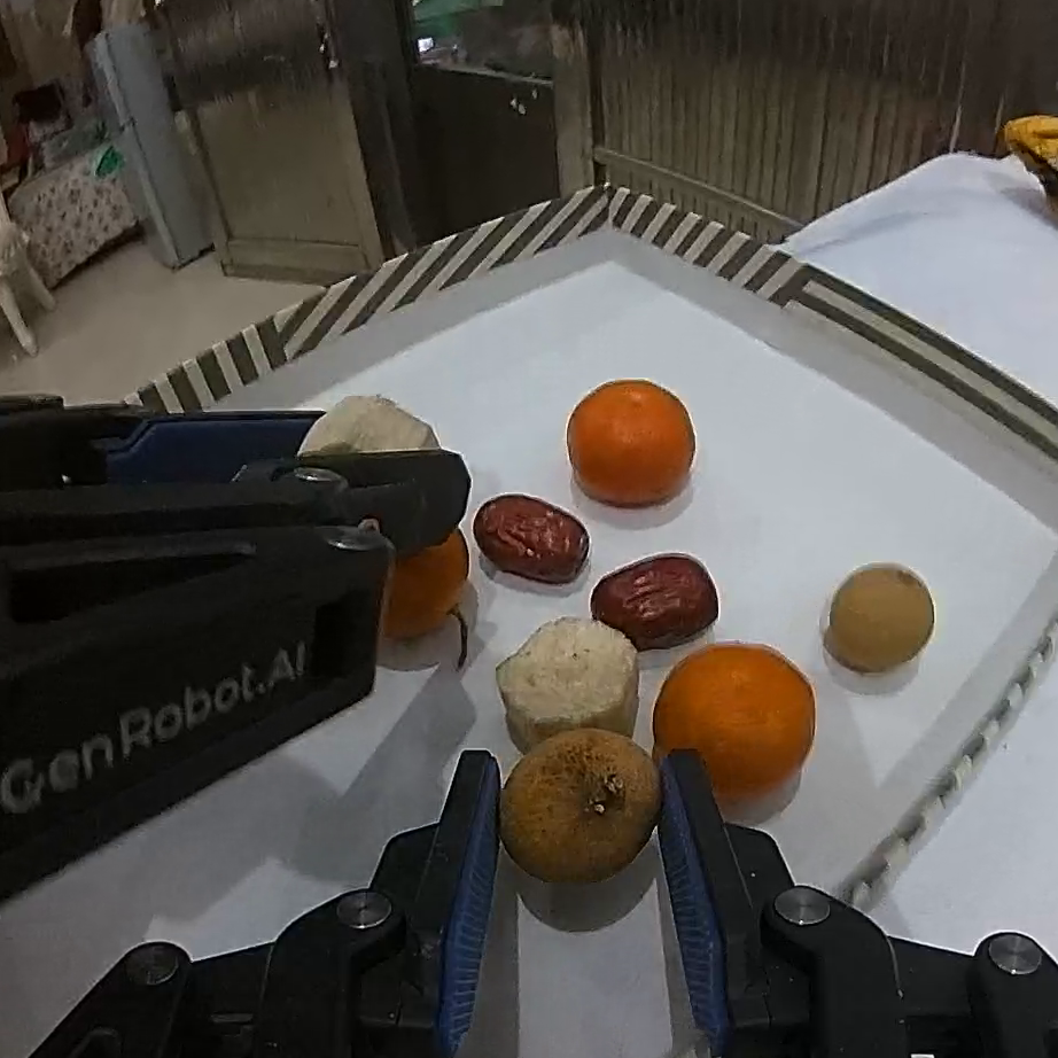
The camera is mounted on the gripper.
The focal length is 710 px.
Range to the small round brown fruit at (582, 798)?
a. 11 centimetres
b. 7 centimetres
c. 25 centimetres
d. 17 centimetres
a
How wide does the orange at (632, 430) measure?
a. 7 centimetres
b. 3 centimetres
b
